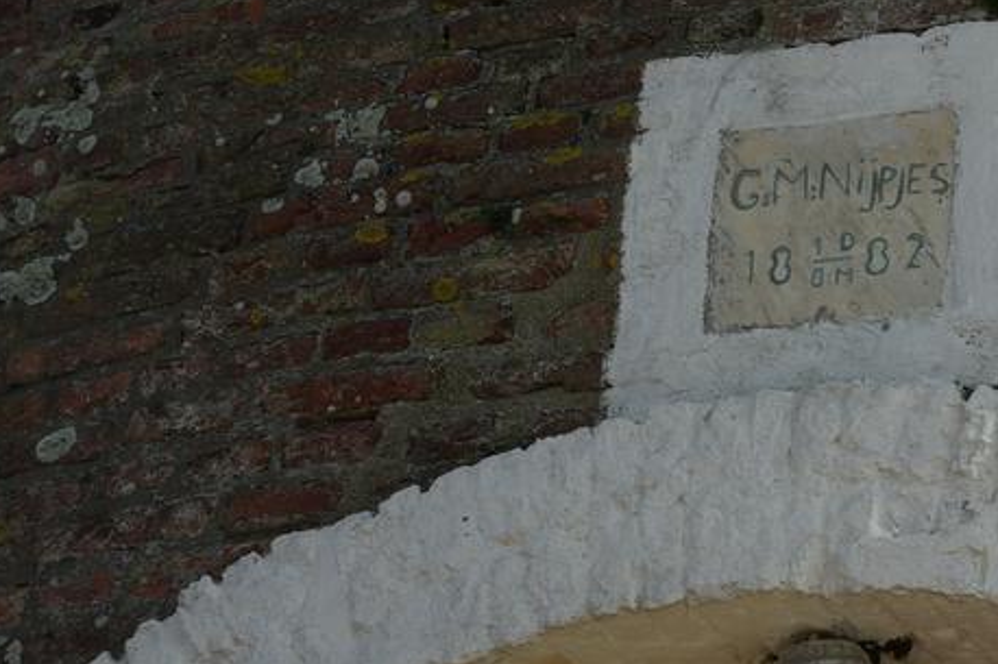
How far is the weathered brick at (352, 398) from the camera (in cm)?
321.9
